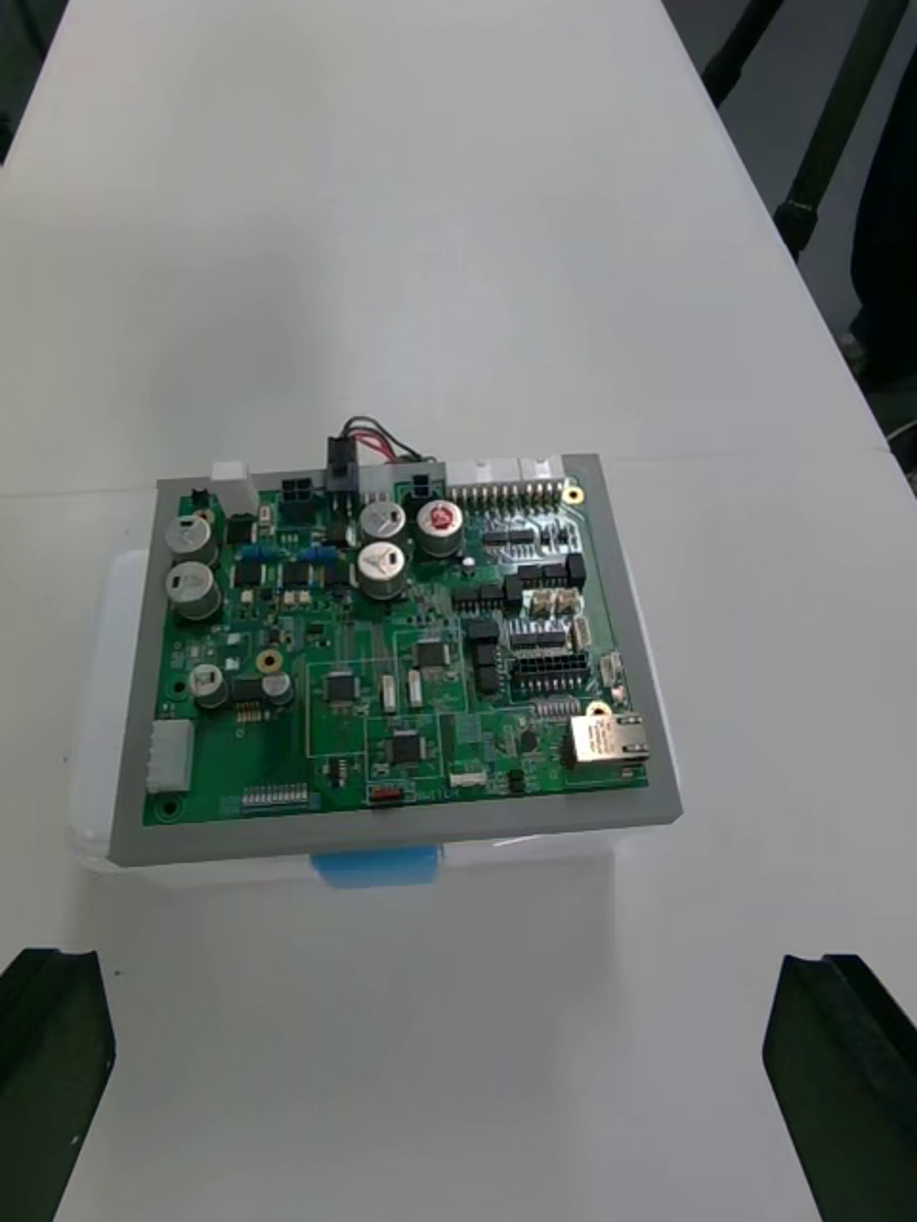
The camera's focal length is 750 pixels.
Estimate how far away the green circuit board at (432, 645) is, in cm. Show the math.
True span ~ 16.9 cm
Opposite edges: (160, 660), (614, 636)
Span in pixels = sqrt((614 - 160)**2 + (660 - 636)**2) = 455 px
Depth = focal length * true span / span in pixels = 750 * 16.9 / 455 = 27.9 cm
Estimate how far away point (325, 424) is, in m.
0.533
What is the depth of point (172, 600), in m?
0.276
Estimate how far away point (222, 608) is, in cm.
28.9
